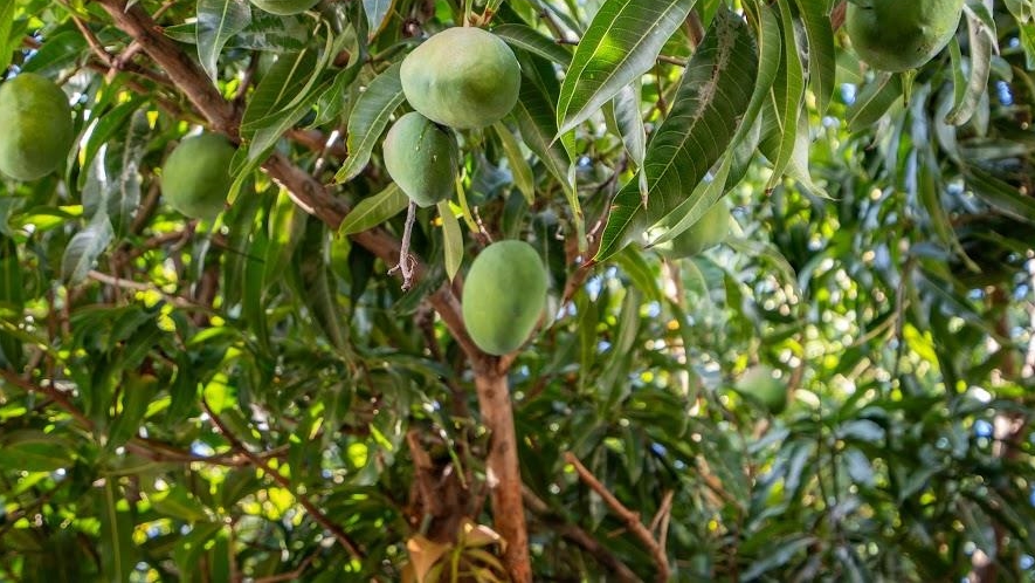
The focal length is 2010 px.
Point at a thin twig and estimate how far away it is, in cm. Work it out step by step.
Location: (285, 485)
Edges: (204, 405), (364, 559)
Apparent size = sqrt((364 - 204)^2 + (559 - 405)^2) = 222 px
Physical size: about 23.7 cm
Distance = focal length * physical size / apparent size = 2010 * 23.7 / 222 = 214.6 cm
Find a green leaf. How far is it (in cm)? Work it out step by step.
Location: (689, 130)
Edges: (599, 261), (746, 26)
Apparent size = sqrt((746 - 599)^2 + (261 - 26)^2) = 277 px
Physical size: about 20.0 cm
Distance = focal length * physical size / apparent size = 2010 * 20.0 / 277 = 145.1 cm
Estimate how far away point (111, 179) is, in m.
1.941
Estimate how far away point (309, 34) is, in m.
1.773
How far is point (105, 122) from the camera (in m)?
1.958
